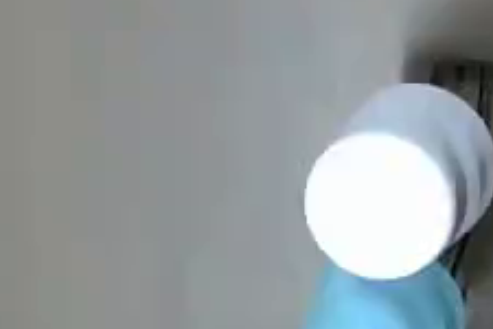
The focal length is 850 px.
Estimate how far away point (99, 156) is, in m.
0.52
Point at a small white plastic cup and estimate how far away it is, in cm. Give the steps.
Location: (402, 187)
Edges: (346, 128), (456, 238)
Span in pixels = sqrt((456 - 346)^2 + (238 - 128)^2) = 156 px
Real span: about 5.7 cm
Depth = focal length * real span / span in pixels = 850 * 5.7 / 156 = 31.1 cm
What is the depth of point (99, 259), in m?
0.53
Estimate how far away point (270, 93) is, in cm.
48.5
